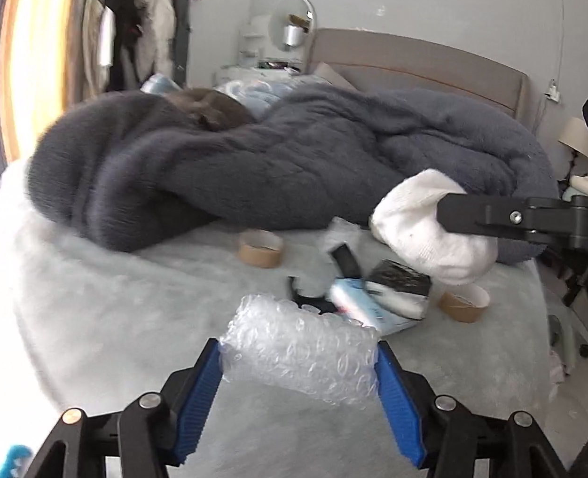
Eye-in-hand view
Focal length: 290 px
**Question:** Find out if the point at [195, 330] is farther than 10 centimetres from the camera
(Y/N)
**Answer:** Y

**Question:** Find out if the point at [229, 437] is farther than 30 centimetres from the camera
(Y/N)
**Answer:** N

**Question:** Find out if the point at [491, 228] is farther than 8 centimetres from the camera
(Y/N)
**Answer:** Y

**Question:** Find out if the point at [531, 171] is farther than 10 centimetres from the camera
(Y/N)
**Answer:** Y

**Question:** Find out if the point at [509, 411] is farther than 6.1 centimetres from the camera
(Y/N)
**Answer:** Y

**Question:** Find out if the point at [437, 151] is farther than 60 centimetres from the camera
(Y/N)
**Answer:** N

